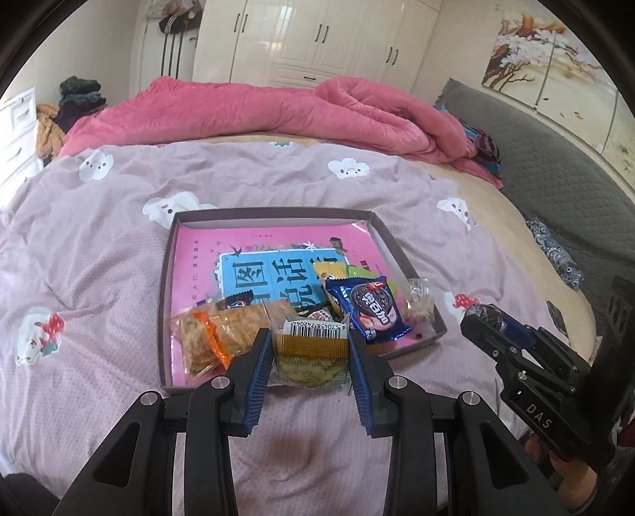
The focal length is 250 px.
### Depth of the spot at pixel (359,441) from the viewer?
0.176 meters.

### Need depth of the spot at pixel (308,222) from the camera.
0.368 meters.

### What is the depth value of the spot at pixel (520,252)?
0.598 meters.

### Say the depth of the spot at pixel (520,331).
0.147 meters.

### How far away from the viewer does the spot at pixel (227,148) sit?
0.459 meters.

